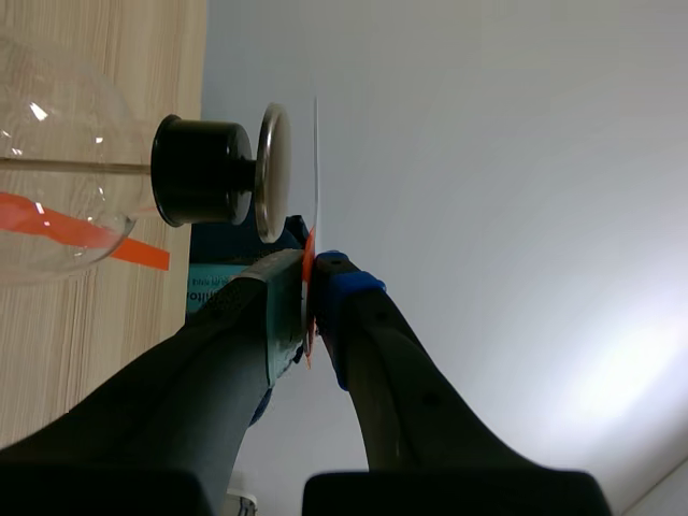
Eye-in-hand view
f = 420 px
Estimate depth: the metal cap at (272, 171).
About 13.7 centimeters.

How much distance separates the camera from the black stopper at (204, 169)?
Somewhere near 13.6 centimeters.

Can you tell how far the surface at (34, 286) is from the camera?
About 24.0 centimeters.

I need the actual distance from the black stopper at (204, 169) to the metal cap at (272, 171), not the on-screen one.
~2.2 centimeters

